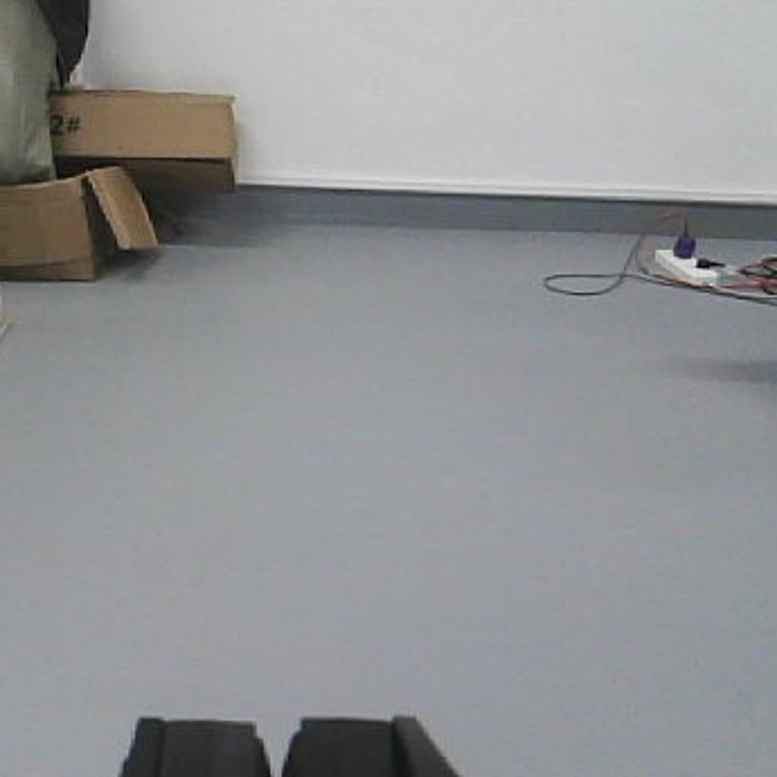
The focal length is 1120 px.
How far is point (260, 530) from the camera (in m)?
1.848
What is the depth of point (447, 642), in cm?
160.2
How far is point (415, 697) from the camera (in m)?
1.500
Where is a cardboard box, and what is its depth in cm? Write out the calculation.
Position in the image: (174, 140)
Edges: (140, 185), (145, 93)
Size in the image = sqrt((145 - 140)**2 + (185 - 93)**2) = 92 px
Physical size ~ 23.2 cm
Distance from the camera = focal length * physical size / size in the image = 1120 * 23.2 / 92 = 282.4 cm
